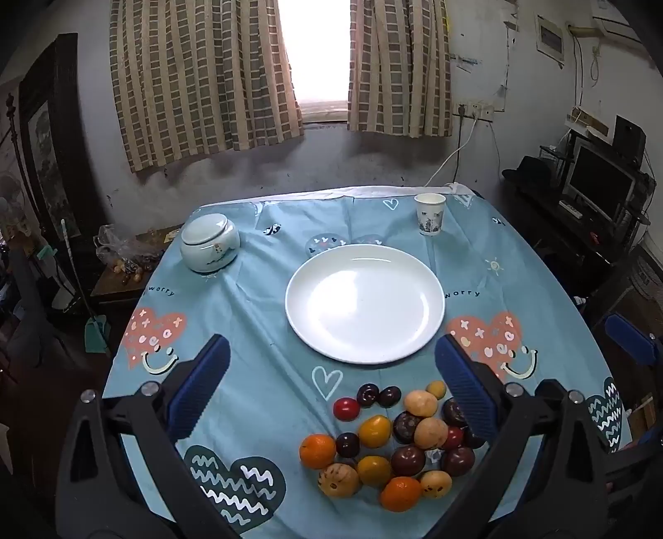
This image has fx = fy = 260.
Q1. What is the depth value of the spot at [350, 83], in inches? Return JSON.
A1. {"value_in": 31.1}

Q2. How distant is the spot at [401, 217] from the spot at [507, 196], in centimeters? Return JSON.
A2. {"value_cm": 111.9}

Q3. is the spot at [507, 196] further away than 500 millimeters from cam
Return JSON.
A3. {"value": true}

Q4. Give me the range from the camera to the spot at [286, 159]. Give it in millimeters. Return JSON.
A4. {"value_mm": 1091}

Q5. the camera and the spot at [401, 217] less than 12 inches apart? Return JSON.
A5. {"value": false}

